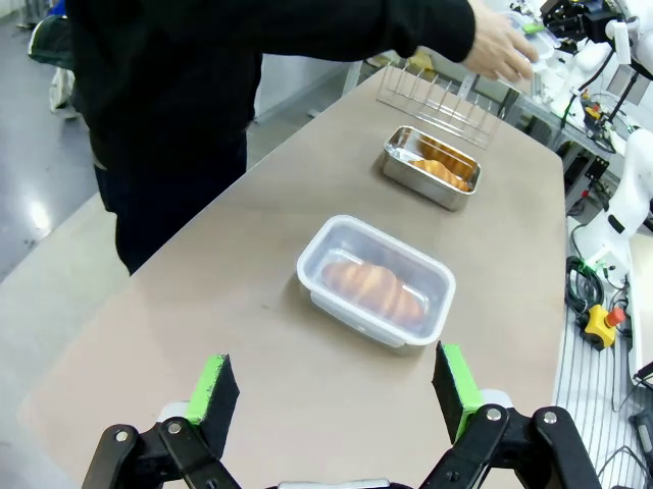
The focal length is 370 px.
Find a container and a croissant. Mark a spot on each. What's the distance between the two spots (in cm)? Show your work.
Container: pixel (345, 239), depth ≈ 50.4 cm
Croissant: pixel (370, 285), depth ≈ 46.0 cm
Offset in the image plane ≈ 6.6 cm
Depth offset = 50.4 − 46.0 = 4.4 cm
Straight-line distance = √(offset in the image plane² + depth offset²) = √(6.6² + 4.4²) = 7.9 cm
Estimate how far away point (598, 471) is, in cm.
49.8
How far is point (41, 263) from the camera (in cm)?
131.9
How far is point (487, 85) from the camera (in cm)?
288.4
